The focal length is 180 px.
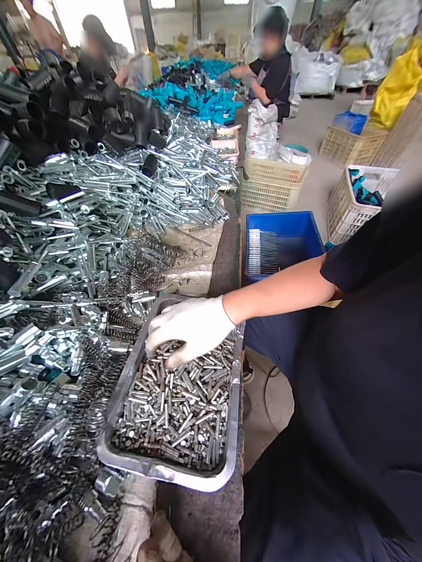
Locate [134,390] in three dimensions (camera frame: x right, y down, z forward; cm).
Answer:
(-11.7, 16.8, 28.0)

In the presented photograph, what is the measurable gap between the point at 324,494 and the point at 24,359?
0.53 meters

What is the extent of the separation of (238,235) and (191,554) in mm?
545

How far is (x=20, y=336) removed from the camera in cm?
29.8

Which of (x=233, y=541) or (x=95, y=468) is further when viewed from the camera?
(x=95, y=468)

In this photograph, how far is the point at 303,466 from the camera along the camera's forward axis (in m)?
0.34

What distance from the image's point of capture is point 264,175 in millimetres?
1748

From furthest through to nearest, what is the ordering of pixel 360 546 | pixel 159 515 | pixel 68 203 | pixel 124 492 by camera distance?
pixel 68 203
pixel 360 546
pixel 124 492
pixel 159 515

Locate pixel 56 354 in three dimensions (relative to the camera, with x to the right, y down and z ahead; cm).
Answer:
(-25.7, 12.3, 30.3)

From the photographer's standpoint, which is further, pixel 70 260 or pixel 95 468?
pixel 70 260

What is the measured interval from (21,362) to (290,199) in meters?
1.70

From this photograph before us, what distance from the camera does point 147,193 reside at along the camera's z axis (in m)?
0.58

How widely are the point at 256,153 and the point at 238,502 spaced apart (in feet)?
6.98

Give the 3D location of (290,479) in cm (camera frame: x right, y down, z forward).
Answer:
(14.1, 35.4, 32.6)

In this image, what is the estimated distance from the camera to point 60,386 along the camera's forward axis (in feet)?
0.90

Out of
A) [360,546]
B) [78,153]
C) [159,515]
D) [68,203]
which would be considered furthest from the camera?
[78,153]

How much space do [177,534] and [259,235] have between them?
902mm

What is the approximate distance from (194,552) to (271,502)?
17.6 cm

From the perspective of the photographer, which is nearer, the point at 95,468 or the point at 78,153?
the point at 95,468

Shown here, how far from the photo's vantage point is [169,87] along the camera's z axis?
1436 millimetres

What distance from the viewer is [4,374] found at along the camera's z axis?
0.905 feet

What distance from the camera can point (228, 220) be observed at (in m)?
0.56

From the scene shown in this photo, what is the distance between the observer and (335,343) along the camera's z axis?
0.26 m
